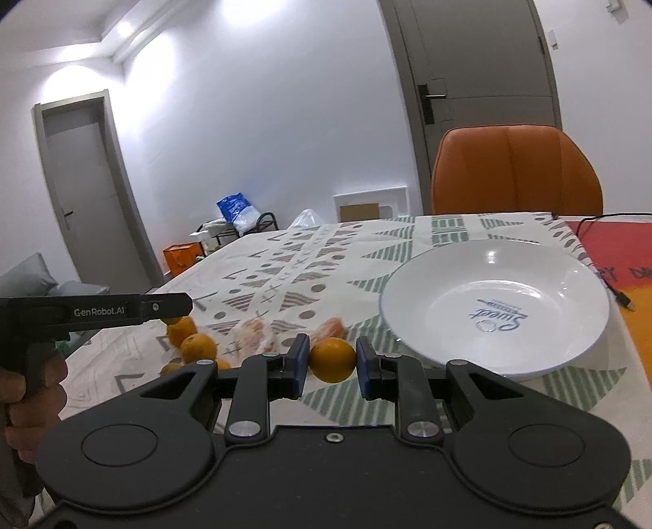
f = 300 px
Prompt: Give me the range from the camera to the spot at 192,385. Tell me briefly.
Response: Depth: 7.1 cm.

Prompt: So how far away from us is the spot at 337,189 in this picture? Tell me briefly.
Response: Close to 185.4 cm.

Prompt: Measure how far the spot at 256,198 and the spot at 192,385 are from each other. Answer in a sentence.
Response: I get 214.3 cm.

Prompt: Length of the straight line joining the spot at 337,189 and the spot at 439,240? Tell me briefly.
Response: ~150.5 cm

Prompt: what depth is the spot at 366,265 at
Tell me briefly.
Response: About 40.6 cm.

Prompt: Give the depth of the spot at 256,198 relative to the camera. Answer in a sentence.
Response: The camera is 208.3 cm from the spot at 256,198.

Prompt: Say the depth of the spot at 376,273. Tell me briefly.
Response: About 38.1 cm.

